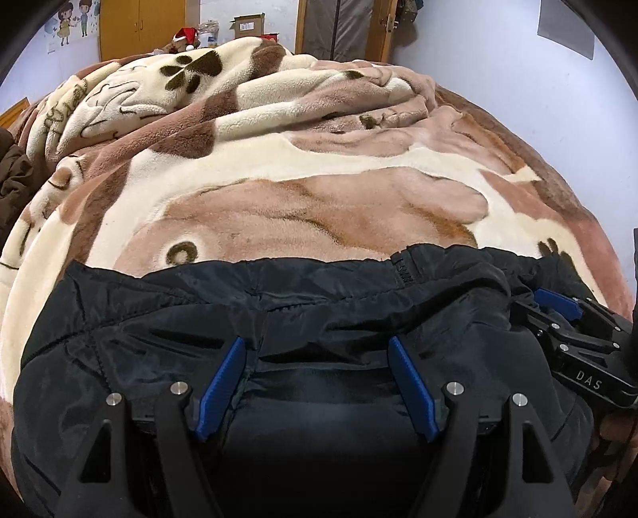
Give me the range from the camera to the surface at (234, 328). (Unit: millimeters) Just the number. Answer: 125
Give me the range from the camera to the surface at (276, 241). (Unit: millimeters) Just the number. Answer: 209
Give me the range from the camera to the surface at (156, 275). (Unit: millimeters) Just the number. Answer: 133
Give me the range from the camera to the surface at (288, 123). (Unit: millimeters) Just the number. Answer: 337
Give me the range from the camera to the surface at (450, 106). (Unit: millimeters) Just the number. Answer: 498
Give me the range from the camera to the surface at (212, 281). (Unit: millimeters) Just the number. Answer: 137
